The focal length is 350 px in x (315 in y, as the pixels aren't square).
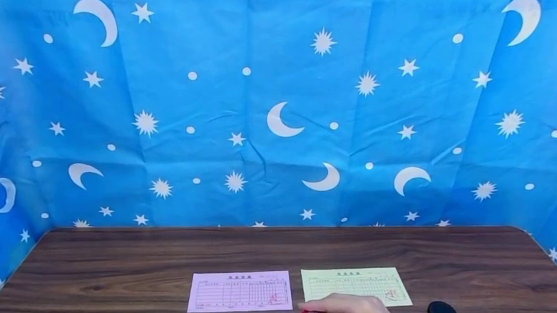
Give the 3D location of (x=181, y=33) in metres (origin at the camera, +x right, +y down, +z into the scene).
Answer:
(-0.151, -0.209, 0.542)

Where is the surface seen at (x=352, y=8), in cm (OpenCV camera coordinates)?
(10.9, -24.2, 54.3)

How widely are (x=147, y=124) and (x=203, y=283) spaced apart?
1.067 feet

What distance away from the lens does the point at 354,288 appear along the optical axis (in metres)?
0.599

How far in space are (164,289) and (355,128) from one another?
0.455 m

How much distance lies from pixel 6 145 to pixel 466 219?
0.893 metres

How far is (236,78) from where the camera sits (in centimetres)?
58.9

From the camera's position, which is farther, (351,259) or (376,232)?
(376,232)

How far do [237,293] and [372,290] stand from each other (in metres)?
0.229

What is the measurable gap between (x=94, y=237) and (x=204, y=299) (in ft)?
1.025

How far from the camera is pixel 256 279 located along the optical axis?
1.989 feet

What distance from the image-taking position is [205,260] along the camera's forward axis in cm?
64.6

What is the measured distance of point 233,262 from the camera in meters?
0.643

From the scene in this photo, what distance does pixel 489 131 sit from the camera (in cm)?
63.3

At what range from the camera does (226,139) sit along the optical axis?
63.8 cm

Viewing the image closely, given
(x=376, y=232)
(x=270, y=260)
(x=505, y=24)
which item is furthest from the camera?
(x=376, y=232)

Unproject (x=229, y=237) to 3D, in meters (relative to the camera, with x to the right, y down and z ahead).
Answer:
(-0.102, 0.188, 0.714)

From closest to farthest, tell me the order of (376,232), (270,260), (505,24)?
(505,24)
(270,260)
(376,232)

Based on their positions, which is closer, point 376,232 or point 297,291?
point 297,291

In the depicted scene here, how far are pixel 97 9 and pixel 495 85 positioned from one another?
631 millimetres

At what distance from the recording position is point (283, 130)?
25.05 inches

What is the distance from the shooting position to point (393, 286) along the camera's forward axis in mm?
600

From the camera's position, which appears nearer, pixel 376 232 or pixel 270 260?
pixel 270 260
